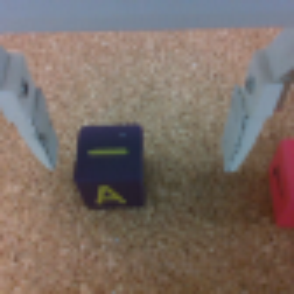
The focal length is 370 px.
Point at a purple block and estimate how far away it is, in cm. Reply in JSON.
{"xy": [110, 173], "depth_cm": 18.5}
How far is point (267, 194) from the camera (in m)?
0.213
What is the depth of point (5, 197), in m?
0.218
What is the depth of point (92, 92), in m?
0.261
